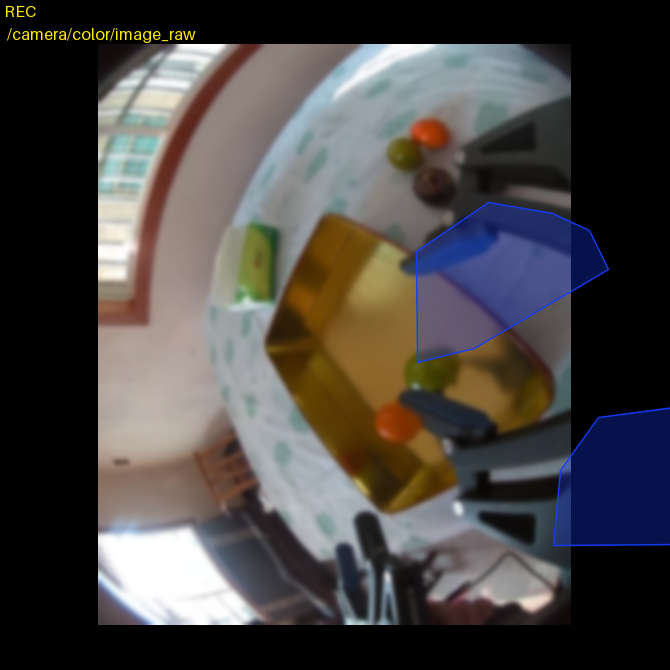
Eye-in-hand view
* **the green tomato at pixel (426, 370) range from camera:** 15.3 cm
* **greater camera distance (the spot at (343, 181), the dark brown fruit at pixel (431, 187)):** the spot at (343, 181)
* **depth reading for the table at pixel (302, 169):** 30.0 cm
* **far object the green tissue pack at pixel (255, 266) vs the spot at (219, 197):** the spot at (219, 197)
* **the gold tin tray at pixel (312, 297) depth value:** 26.3 cm
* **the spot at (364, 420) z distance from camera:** 22.4 cm
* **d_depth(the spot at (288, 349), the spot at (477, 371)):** 12.8 cm
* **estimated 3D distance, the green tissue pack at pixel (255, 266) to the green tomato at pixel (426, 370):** 27.7 cm
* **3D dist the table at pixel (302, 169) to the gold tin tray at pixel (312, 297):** 23.8 cm
